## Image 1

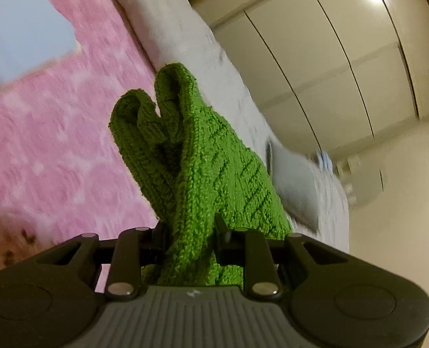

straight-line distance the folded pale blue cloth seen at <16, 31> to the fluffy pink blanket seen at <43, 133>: 22.0 cm
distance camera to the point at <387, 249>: 149.8 cm
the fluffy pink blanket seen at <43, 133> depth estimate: 40.3 cm
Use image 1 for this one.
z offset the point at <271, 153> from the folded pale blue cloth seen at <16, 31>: 107.3 cm
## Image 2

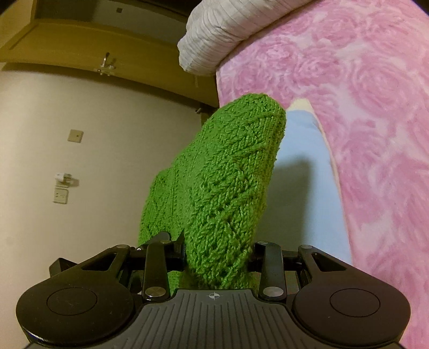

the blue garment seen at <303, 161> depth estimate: 25.5 cm
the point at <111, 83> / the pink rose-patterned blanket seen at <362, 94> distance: 153.3 cm
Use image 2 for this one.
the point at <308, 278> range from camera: 6.5 cm
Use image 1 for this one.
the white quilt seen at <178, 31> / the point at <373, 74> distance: 202.8 cm
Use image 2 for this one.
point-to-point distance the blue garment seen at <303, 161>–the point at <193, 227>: 21.3 cm
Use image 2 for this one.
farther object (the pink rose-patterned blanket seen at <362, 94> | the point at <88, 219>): the point at <88, 219>
